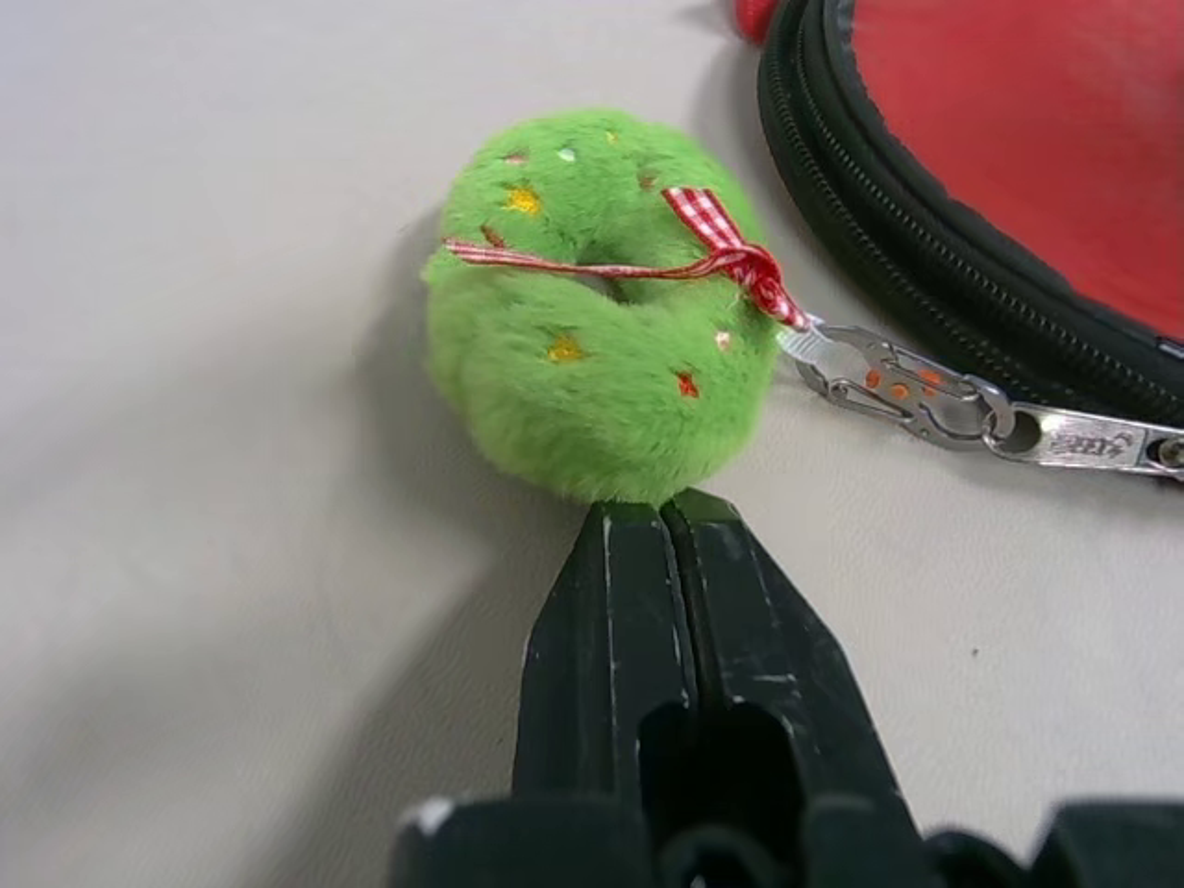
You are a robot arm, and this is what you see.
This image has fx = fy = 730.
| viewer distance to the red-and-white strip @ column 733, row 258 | 9.9 cm. |
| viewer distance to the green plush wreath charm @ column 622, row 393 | 8.8 cm. |
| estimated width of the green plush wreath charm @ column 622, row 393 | 5.0 cm. |
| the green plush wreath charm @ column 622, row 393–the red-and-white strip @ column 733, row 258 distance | 2.7 cm. |
